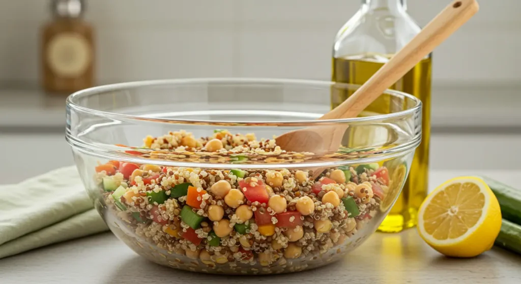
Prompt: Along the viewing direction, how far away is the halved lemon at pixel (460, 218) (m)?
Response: about 0.779 m

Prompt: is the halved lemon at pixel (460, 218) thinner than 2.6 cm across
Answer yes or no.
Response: no

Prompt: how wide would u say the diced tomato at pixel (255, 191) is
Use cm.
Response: about 1.6 cm

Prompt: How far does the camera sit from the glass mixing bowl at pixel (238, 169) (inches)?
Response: about 27.6 in

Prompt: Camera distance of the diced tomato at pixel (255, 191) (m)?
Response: about 0.694 m

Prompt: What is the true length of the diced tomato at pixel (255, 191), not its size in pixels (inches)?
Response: about 0.9 in

